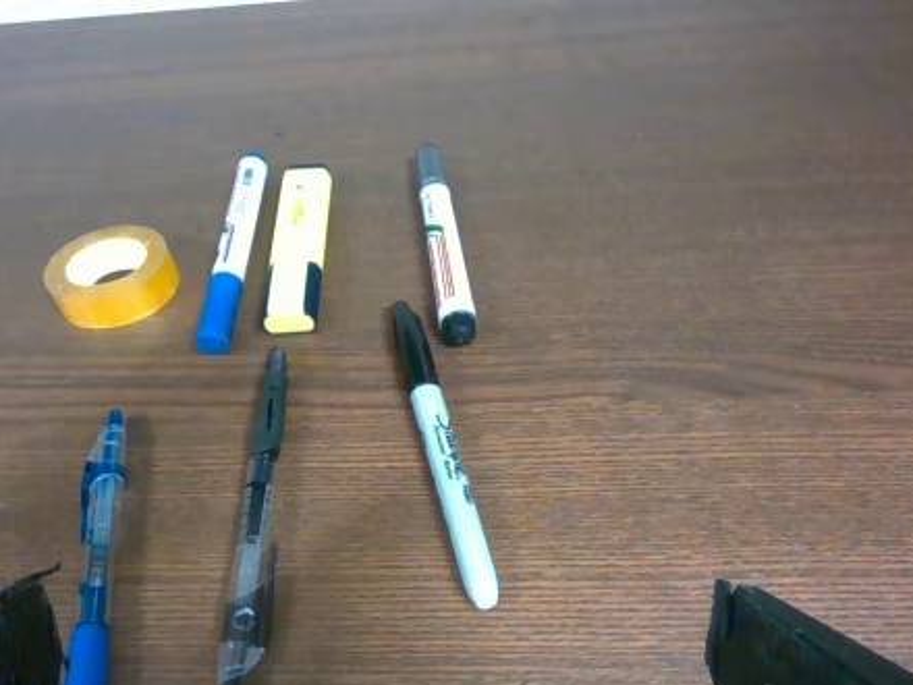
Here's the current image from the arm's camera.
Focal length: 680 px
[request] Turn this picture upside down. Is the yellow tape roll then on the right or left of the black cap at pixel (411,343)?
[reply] right
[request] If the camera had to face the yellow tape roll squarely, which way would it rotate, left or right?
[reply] left
